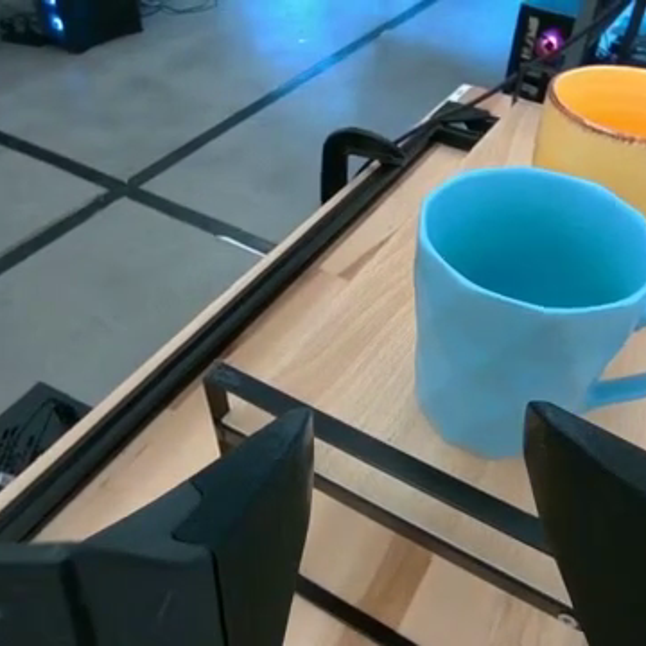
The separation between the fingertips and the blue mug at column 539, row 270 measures 0.161 m.
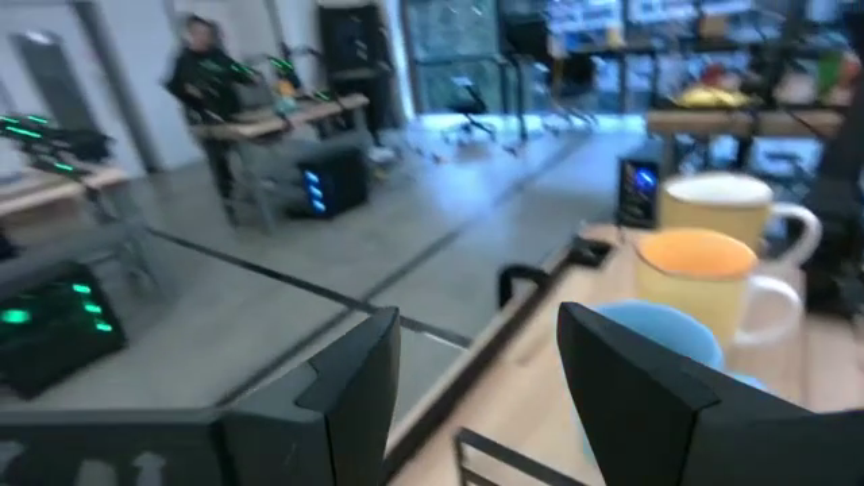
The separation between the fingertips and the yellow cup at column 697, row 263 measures 0.341 m.
